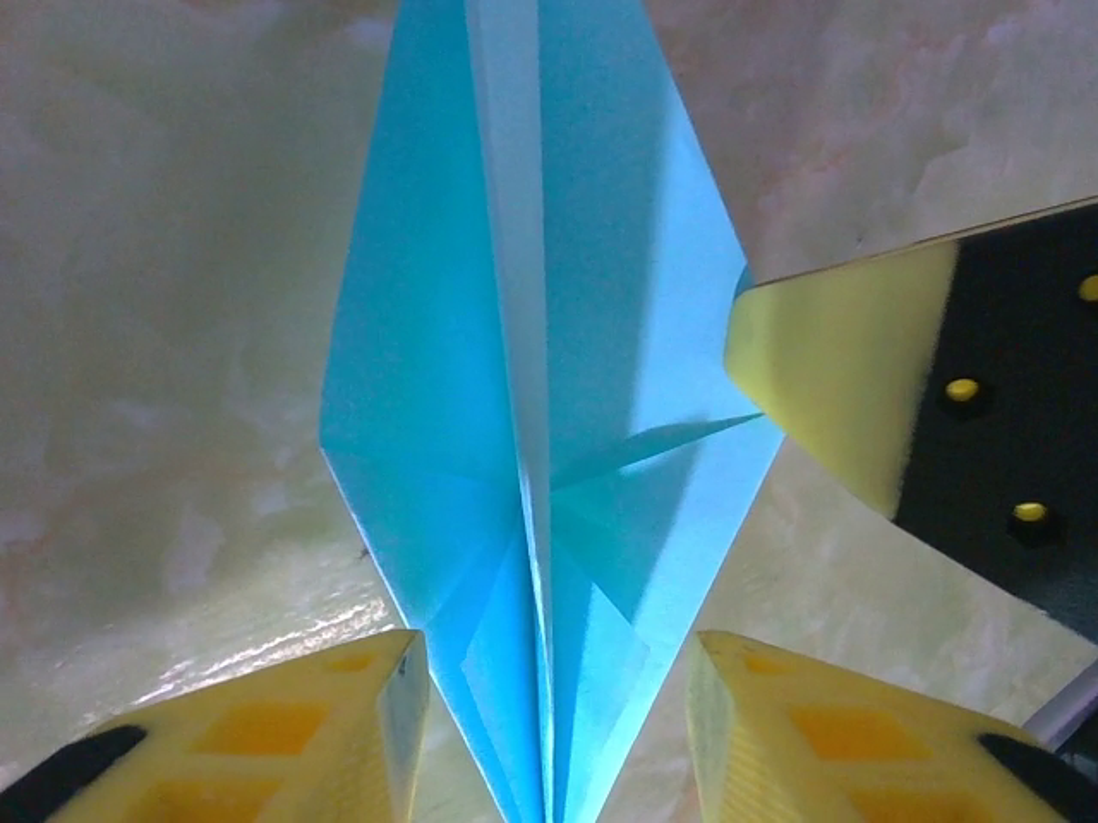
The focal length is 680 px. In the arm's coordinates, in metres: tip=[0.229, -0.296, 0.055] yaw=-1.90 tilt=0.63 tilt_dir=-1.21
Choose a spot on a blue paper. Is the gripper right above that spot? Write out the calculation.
Blue paper: pixel (551, 458)
Spot straight below the gripper: (463, 547)
Error right in the image ≈ 0.019 m
Error up in the image ≈ 0.015 m
Image right, in the arm's axes = (cos(yaw), sin(yaw)) = (cos(-1.90), sin(-1.90)) = (-0.323, -0.946)
Image up, in the arm's axes = (-sin(yaw), cos(yaw)) = (0.946, -0.323)
Move = error right × image right + error up × image up = 0.019 × (-0.323, -0.946) + 0.015 × (0.946, -0.323) = (0.008, -0.023) m
New position = tip + move = (0.229, -0.296) + (0.008, -0.023) = (0.237, -0.319) m
Length of the move = √(0.008² + (-0.023)²) = 0.024 m
Lined up (within 0.02 m)? 0.024 ≥ 0.02, so no
